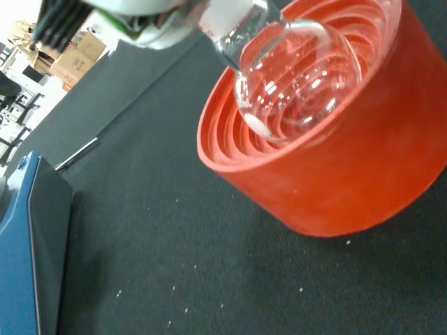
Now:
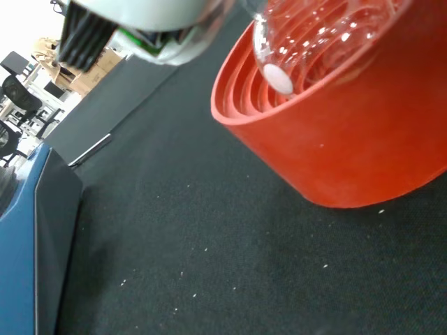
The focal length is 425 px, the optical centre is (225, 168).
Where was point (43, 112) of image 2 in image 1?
[23, 97]
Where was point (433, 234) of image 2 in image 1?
[390, 267]
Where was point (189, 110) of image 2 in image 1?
[175, 121]
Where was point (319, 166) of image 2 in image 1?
[294, 205]
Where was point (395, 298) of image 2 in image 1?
[358, 323]
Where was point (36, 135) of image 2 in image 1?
[17, 121]
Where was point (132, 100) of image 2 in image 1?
[117, 102]
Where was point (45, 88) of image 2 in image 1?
[24, 72]
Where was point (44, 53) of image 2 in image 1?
[21, 37]
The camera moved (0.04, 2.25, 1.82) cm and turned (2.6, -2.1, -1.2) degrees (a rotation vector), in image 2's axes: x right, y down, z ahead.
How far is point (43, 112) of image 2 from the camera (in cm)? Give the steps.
In image 1: (23, 97)
Lens distortion: small
Corrected for the turn = (23, 97) rotated by (-2.6, 2.1, 1.2) degrees = (44, 114)
Parallax in y = 114 - 112 = 2 px, too small to triangulate
Depth by eye ≈ 501.2 cm
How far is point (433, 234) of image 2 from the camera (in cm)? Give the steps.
In image 1: (390, 267)
Lens distortion: small
Corrected for the turn = (390, 267) rotated by (-2.6, 2.1, 1.2) degrees = (408, 293)
Parallax in y = 293 - 234 = 59 px
Pixels from centre = 293 - 168 = 125 px
Depth = (focal length × move down - pixels from centre × move ahead) / parallax = (425 × 2.25 - 125 × 1.82) / 59 = (956.25 - 227.5) / 59 = 728.75 / 59 = 12.4 cm
